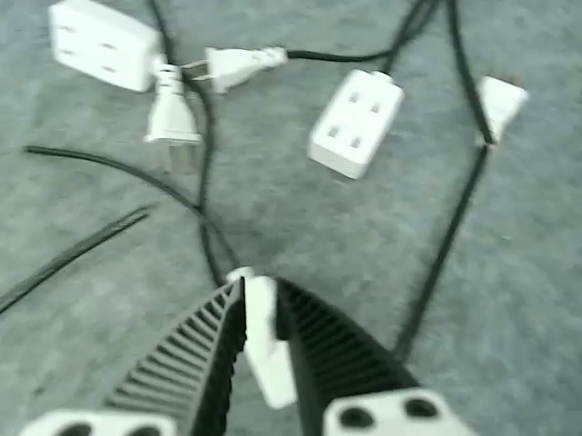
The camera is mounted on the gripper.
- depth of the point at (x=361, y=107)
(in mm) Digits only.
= 198
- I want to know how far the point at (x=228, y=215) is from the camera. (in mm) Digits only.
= 200
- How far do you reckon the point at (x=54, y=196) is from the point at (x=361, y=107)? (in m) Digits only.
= 0.15
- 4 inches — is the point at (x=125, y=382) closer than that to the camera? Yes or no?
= yes
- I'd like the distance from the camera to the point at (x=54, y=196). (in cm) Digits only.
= 20
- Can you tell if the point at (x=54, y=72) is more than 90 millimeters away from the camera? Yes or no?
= yes
